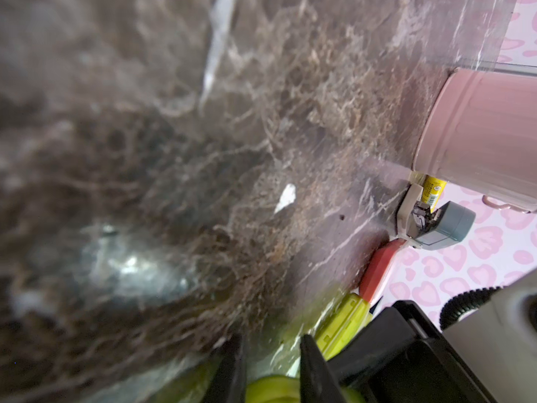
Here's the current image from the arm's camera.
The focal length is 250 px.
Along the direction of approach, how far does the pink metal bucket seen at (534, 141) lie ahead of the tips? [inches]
4.3 in

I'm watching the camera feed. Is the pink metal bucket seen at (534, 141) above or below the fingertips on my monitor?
above

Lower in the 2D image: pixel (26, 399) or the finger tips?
pixel (26, 399)

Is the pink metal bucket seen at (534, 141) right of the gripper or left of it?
right

